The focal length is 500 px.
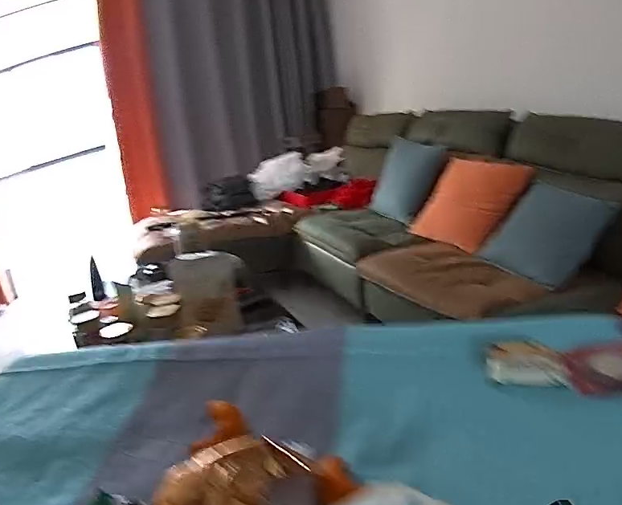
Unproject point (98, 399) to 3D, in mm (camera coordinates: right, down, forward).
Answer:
(-187, 119, 388)

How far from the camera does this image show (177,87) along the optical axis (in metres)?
3.643

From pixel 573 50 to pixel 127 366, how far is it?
2.108 meters

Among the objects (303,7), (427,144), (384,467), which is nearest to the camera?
(384,467)

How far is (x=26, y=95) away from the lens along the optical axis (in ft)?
11.151

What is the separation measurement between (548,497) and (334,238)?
192.5cm

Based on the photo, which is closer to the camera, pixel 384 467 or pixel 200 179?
pixel 384 467

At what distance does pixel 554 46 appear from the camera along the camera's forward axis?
187.4cm

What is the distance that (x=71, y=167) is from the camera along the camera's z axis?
367.9 centimetres

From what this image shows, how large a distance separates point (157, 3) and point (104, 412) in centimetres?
389.9

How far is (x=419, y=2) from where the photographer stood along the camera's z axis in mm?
2737

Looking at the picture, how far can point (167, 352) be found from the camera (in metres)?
0.453

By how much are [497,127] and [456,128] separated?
25.4cm

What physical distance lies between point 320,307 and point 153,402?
1.919 meters

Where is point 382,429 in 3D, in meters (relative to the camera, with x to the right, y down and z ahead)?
(0.048, 0.118, 0.313)

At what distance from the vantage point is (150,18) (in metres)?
3.456

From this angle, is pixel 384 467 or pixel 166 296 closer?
pixel 384 467

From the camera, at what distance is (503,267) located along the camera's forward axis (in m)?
1.570

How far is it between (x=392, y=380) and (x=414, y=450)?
8.3cm

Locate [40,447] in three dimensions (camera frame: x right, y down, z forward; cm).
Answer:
(-21.9, 14.2, 32.9)

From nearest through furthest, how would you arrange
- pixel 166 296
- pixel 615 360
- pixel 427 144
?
1. pixel 615 360
2. pixel 166 296
3. pixel 427 144

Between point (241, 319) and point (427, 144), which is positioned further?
point (427, 144)

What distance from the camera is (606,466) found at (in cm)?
24.2
